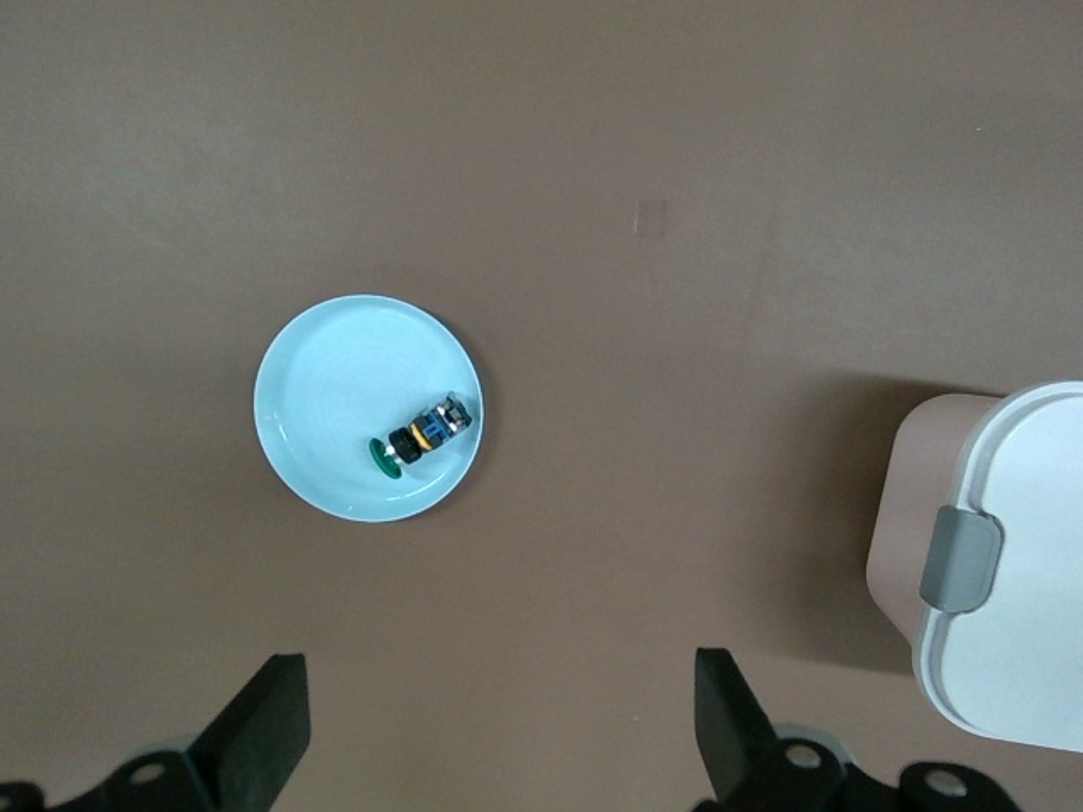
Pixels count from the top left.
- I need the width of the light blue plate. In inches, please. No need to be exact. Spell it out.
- Seven inches.
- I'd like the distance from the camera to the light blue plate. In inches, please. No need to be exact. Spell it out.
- Twenty-one inches.
